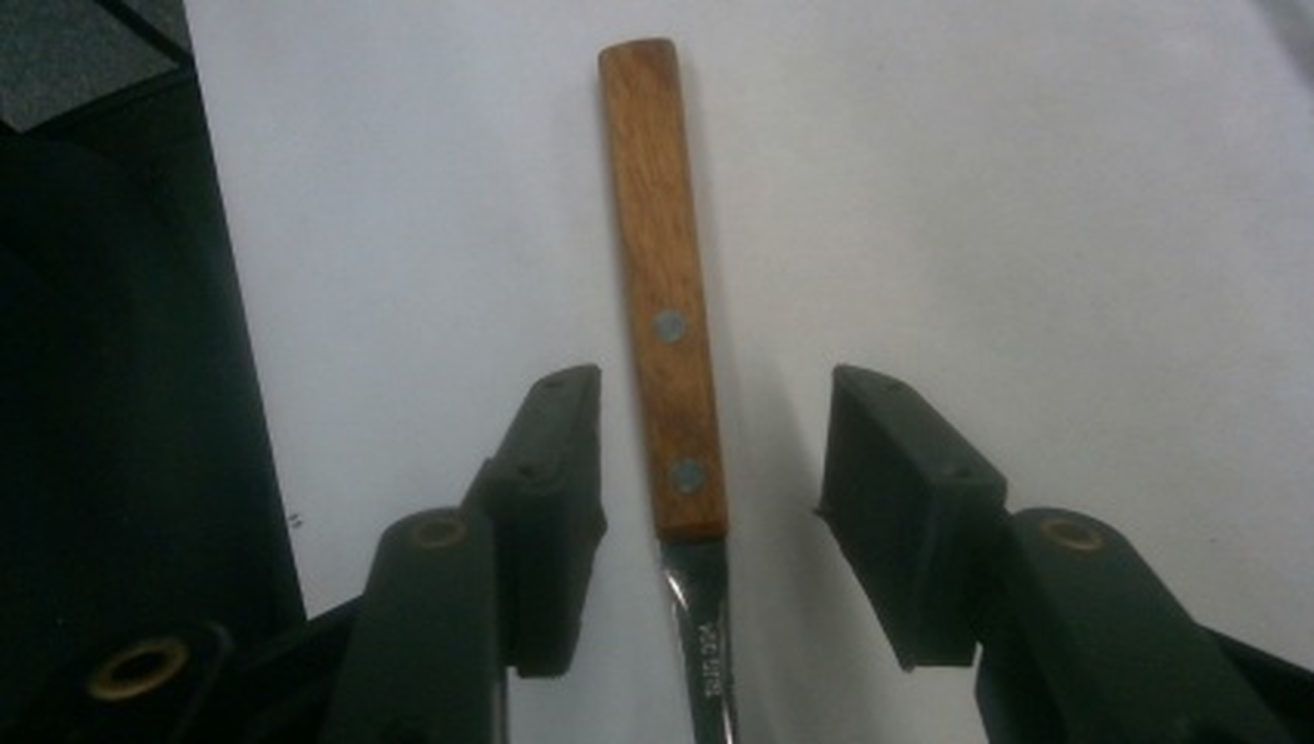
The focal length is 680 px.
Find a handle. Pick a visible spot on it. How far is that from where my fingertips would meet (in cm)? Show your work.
Where the fingertips would meet: pixel (709, 411), depth: about 11.2 cm
Handle: pixel (639, 66), depth: about 13.5 cm
Ahead = object depth - fingertip depth = 13.5 - 11.2 = 2.3 cm
Right of the fingertips: about -1.2 cm
Down from the fingertips: about -6.8 cm
Distance = sqrt(ahead^2 + right^2 + down^2) = sqrt(2.3^2 + (-1.2)^2 + (-6.8)^2) = 7.3 cm
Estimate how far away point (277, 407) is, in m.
0.14
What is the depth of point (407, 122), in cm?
14.9
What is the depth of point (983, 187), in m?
0.13
